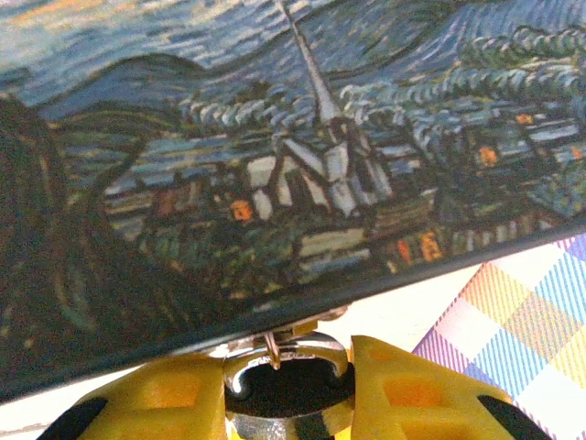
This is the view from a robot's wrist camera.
3D dist the spot at pixel (504,271) to the spot at pixel (226,421):
74.4cm
3D dist the spot at pixel (556,377) to the spot at pixel (368,341):
71.2cm
3D dist the spot at pixel (503,298) to the spot at pixel (21,423):
72.9cm
the spot at pixel (504,271) z distance from camera:
68.3cm
closer: the spot at pixel (556,377) or the spot at pixel (368,341):
the spot at pixel (368,341)
